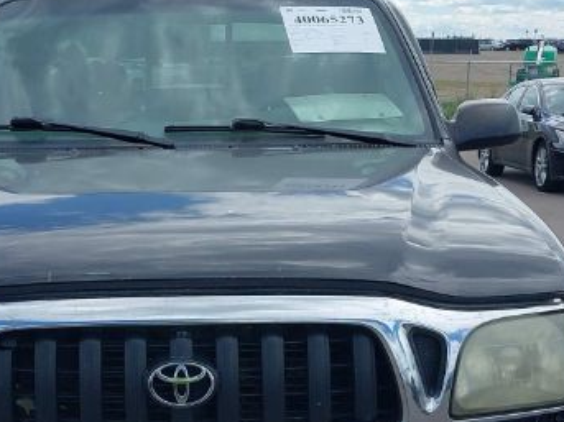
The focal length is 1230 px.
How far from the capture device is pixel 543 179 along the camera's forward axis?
15578mm

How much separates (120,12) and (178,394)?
7.44ft

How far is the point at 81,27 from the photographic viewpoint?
437 centimetres

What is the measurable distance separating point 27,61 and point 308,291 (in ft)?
6.83

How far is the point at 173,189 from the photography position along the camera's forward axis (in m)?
3.21

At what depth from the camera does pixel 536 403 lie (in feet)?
8.80

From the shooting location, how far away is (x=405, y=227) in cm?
292

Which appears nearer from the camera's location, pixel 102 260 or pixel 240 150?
pixel 102 260

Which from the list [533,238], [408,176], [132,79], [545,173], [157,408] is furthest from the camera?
[545,173]

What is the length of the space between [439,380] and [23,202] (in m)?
1.17

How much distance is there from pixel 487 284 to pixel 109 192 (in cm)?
103

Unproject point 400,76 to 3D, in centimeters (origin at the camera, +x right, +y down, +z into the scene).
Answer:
(40, -46, 434)

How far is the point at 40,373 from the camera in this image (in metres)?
2.48

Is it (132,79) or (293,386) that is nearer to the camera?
(293,386)

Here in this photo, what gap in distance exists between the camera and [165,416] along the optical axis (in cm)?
250

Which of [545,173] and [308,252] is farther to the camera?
[545,173]

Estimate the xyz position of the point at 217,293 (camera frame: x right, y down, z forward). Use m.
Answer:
(-0.13, 0.17, 2.54)

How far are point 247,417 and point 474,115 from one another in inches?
82.6

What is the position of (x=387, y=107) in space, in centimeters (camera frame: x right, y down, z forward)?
(35, -34, 421)

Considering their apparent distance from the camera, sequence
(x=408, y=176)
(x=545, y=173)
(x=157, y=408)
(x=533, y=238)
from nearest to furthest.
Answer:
(x=157, y=408) < (x=533, y=238) < (x=408, y=176) < (x=545, y=173)

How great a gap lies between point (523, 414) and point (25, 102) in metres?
2.18

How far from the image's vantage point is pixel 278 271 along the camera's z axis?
2580mm

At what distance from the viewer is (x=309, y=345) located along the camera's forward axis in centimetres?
253
